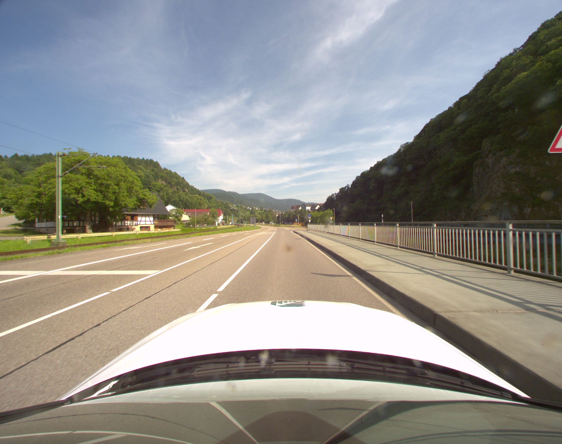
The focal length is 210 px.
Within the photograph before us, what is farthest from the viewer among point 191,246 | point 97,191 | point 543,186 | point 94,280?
point 543,186

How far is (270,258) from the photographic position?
9082mm

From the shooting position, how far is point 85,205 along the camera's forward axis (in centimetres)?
3039

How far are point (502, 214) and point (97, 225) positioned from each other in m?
85.8

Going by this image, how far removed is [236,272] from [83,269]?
5.38 m

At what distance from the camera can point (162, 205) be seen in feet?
164

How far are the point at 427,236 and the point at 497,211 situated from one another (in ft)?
209

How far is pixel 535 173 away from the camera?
161 feet

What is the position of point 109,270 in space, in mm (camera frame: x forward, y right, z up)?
(7110, -5931, -1642)

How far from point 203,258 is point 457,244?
925 centimetres

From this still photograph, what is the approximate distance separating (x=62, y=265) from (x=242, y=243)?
985 cm

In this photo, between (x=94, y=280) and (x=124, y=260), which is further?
(x=124, y=260)

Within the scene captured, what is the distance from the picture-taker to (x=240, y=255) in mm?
9878

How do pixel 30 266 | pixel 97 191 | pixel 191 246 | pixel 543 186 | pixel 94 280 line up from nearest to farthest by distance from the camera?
pixel 94 280, pixel 30 266, pixel 191 246, pixel 97 191, pixel 543 186

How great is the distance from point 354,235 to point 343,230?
9.29 feet

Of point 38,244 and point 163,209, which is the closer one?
point 38,244

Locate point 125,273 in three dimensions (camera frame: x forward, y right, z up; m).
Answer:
(6.49, -4.91, -1.62)

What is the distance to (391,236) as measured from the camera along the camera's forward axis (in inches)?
400

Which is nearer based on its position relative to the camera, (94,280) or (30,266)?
(94,280)

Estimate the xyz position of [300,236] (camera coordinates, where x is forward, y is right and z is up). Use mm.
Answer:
(24079, 1831, -1780)

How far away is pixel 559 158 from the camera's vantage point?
47.0 m

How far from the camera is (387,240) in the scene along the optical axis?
10.7m

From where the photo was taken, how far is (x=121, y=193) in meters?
30.3
